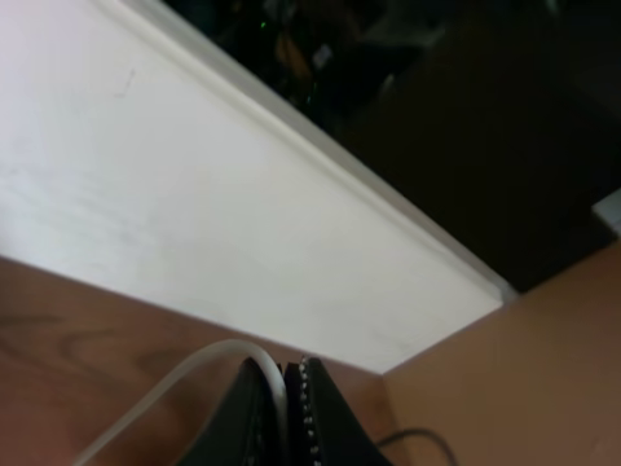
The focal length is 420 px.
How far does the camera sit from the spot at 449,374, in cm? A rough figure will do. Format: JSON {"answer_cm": 100}
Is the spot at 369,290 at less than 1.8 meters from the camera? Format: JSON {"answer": true}
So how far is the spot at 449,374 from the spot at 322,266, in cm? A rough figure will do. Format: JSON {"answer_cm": 50}
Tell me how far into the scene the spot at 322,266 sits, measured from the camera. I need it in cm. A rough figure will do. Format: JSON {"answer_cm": 70}
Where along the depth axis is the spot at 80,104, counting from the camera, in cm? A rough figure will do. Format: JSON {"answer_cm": 40}
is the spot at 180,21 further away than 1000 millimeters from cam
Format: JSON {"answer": false}
